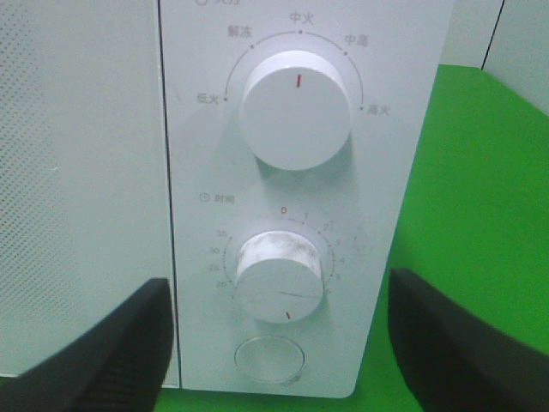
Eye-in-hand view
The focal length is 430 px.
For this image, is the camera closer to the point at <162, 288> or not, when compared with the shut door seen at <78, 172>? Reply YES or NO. YES.
